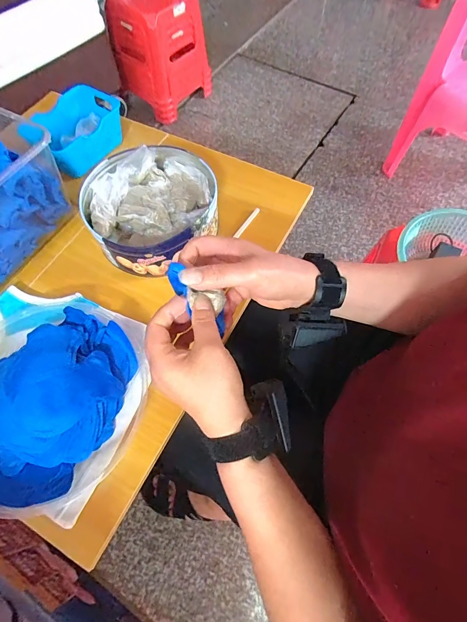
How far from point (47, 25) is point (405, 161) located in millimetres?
1193

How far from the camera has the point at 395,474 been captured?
24.5 centimetres

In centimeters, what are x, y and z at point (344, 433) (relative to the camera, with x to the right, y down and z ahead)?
(11.2, 12.4, 33.6)

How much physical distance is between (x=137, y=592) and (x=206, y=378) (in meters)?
0.713

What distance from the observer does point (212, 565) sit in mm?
730

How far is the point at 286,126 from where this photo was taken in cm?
130.5

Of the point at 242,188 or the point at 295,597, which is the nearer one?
the point at 295,597

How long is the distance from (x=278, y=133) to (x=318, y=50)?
542 mm

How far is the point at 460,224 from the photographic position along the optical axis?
2.301 ft

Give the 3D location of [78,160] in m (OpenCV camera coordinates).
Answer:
(-0.253, -0.246, 0.542)

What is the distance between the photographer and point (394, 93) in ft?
4.365

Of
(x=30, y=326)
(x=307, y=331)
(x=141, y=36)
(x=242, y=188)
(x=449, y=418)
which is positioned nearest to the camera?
(x=449, y=418)

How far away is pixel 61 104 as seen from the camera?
1.865 feet

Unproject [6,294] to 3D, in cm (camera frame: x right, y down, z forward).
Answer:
(-31.9, -2.3, 46.9)

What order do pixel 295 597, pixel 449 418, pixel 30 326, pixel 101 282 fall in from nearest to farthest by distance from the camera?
pixel 449 418, pixel 295 597, pixel 30 326, pixel 101 282

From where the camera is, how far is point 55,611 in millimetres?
537

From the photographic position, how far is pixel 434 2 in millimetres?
1590

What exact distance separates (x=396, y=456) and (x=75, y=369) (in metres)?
0.350

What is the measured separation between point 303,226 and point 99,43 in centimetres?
86.7

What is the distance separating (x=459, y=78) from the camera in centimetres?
92.0

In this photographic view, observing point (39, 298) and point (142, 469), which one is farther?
point (39, 298)

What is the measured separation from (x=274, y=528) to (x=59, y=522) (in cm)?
23.7

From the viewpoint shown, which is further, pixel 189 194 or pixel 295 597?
pixel 189 194
